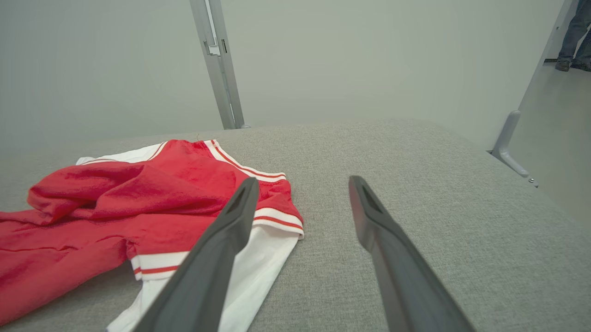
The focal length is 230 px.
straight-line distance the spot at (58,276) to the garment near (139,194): 8cm.
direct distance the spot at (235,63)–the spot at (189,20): 16cm.
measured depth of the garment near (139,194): 22cm.
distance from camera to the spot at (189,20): 60cm.
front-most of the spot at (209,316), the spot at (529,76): The spot at (209,316).
